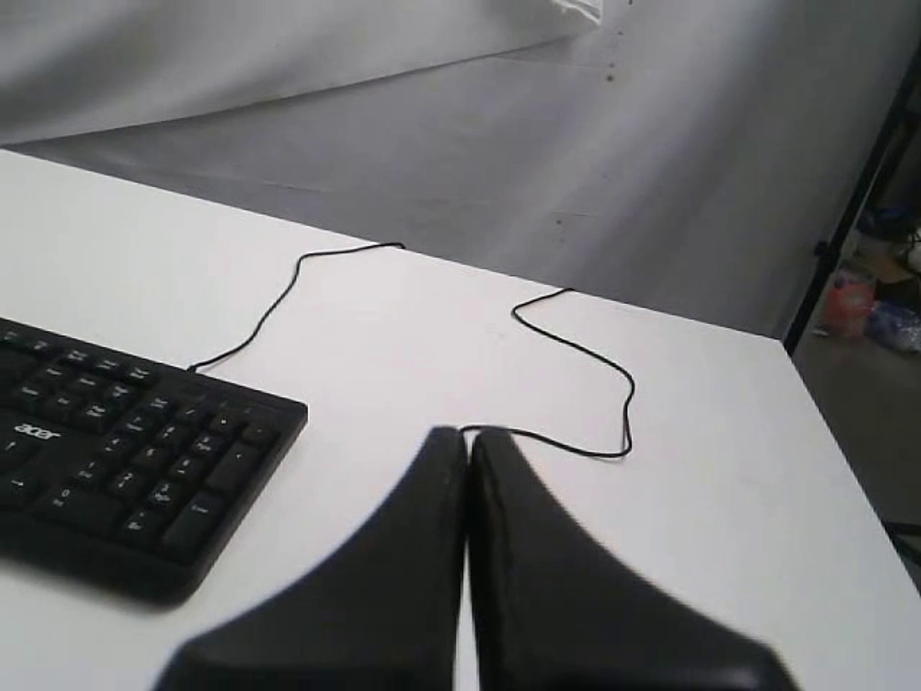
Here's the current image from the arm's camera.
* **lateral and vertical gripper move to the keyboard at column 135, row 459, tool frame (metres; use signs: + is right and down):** (-0.157, 0.114)
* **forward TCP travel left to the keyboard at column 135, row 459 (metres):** 0.204
